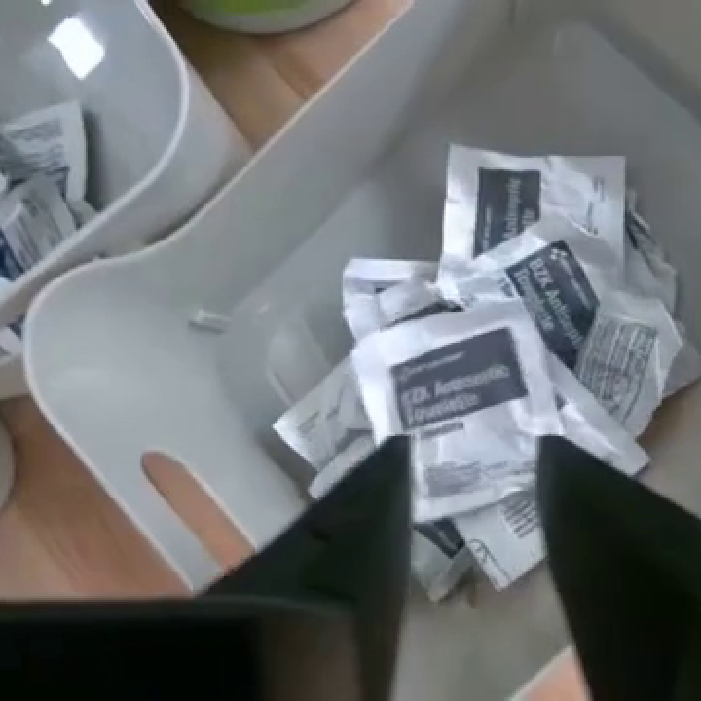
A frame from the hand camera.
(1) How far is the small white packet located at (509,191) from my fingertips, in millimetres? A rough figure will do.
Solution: 109 millimetres
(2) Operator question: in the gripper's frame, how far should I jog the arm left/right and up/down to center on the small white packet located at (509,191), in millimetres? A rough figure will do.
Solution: 16 millimetres to the right and 33 millimetres up
